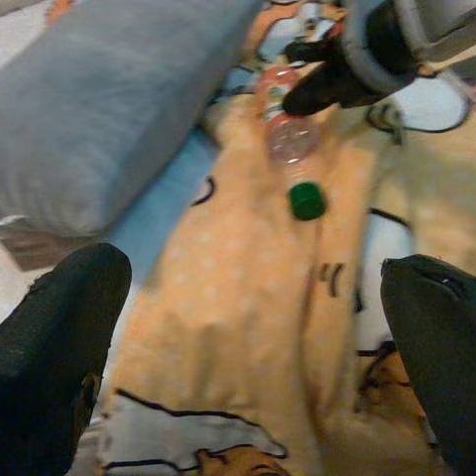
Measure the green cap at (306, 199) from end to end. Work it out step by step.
Physical size ≈ 3.3 cm
Edge pixels: (302, 182), (312, 220)
Size in pixels = √((312 - 302)² + (220 - 182)²) = 39 px
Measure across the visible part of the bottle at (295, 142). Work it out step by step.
Physical size ≈ 4.6 cm
Edge pixels: (266, 148), (317, 138)
Size in pixels = √((317 - 266)² + (148 - 138)²) = 52 px
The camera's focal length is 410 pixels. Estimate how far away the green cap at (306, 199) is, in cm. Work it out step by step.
Depth = focal length · physical size / size in pixels = 410 · 3.3 / 39 = 34.7 cm
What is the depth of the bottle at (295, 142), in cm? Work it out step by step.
Depth = focal length · physical size / size in pixels = 410 · 4.6 / 52 = 36.3 cm
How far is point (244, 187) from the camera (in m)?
0.357
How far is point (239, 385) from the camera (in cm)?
33.0
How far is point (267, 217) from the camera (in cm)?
33.1
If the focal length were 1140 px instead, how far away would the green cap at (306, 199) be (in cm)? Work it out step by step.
Depth = focal length · physical size / size in pixels = 1140 · 3.3 / 39 = 96.5 cm
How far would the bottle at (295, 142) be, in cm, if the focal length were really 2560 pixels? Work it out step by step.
Depth = focal length · physical size / size in pixels = 2560 · 4.6 / 52 = 226.5 cm
